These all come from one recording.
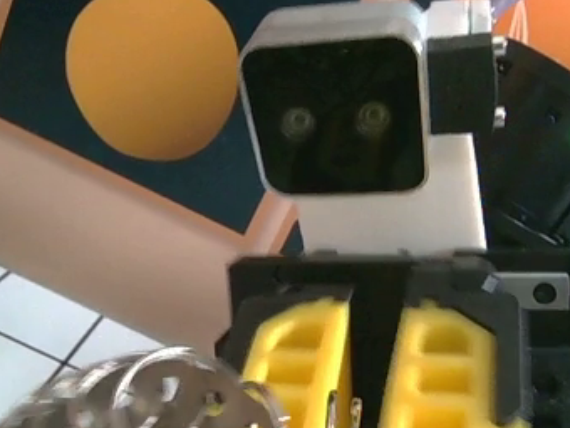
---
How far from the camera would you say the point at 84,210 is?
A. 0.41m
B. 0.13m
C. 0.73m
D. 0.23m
C
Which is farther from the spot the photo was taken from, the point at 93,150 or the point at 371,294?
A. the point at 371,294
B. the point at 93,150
B
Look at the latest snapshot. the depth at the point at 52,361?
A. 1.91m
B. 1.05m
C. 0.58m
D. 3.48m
C
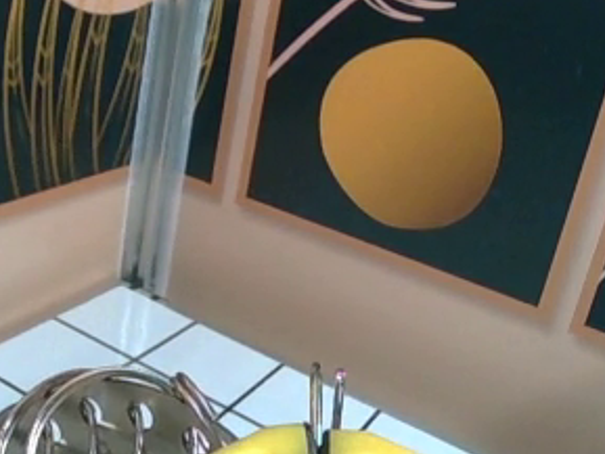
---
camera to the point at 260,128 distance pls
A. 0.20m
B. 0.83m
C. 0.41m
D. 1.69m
B
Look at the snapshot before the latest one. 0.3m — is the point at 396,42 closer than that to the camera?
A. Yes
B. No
A
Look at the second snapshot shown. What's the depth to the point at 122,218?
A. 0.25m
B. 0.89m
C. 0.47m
B
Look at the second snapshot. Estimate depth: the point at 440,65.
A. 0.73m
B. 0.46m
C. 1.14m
A
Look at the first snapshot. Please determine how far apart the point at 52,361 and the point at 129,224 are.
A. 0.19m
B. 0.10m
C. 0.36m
A
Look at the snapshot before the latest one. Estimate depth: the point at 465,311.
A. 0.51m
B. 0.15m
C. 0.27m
B
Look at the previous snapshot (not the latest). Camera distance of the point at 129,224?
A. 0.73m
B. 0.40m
A
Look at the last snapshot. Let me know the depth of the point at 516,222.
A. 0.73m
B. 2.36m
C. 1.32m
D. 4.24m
A
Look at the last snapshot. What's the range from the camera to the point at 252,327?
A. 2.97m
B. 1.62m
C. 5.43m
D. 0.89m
D
